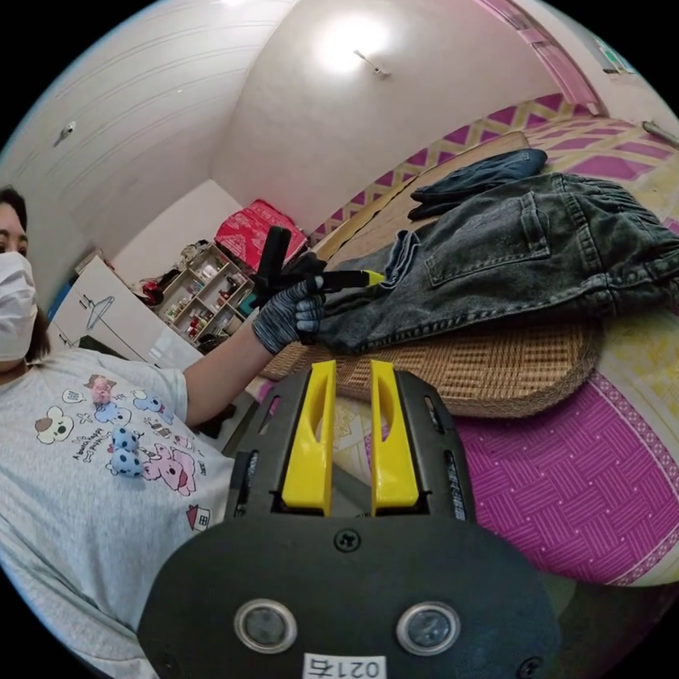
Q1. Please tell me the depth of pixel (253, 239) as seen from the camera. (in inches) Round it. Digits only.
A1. 128

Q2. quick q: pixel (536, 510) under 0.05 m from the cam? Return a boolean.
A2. false

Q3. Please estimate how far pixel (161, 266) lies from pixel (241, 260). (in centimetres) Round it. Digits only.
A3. 135

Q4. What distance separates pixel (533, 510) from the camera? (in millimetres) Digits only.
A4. 94

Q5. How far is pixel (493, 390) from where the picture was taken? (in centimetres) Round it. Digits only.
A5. 17

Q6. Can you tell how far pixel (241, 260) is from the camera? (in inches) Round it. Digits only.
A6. 127

